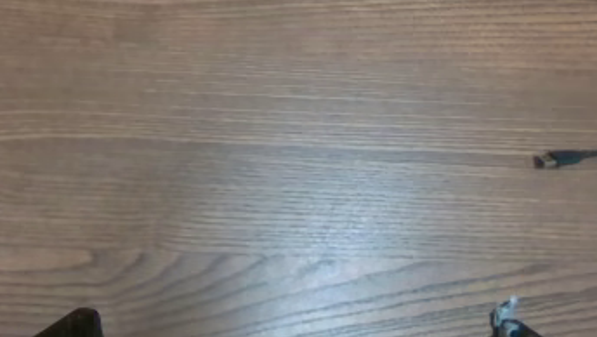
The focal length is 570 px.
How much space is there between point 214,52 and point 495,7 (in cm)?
26.9

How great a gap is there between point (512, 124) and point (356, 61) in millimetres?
152

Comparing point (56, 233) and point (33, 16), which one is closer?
point (56, 233)

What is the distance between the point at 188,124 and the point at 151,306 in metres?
0.147

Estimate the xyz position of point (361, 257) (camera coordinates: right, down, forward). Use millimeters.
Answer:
(52, 72, 463)

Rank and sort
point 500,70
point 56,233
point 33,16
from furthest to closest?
point 500,70 → point 33,16 → point 56,233

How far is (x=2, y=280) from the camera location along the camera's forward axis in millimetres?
424

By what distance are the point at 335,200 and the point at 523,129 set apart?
0.186 m

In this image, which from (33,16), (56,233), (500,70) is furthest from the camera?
(500,70)

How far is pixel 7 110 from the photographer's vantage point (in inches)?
17.74

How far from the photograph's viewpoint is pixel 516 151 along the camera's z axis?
1.638 feet

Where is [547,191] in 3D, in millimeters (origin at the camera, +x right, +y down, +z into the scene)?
(220, 20, 495)

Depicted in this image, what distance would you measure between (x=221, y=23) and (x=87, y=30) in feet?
0.369

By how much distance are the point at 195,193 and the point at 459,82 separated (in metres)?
0.253

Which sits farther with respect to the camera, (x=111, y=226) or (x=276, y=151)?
(x=276, y=151)

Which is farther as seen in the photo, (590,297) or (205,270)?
(590,297)

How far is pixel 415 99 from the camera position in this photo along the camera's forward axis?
1.633 ft

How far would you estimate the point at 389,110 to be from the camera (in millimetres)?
493

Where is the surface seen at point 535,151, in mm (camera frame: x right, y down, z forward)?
(212, -15, 502)

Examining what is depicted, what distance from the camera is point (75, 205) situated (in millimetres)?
442

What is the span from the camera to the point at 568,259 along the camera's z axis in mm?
485

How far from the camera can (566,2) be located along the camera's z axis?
1.770 feet

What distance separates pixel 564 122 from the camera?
51.2cm
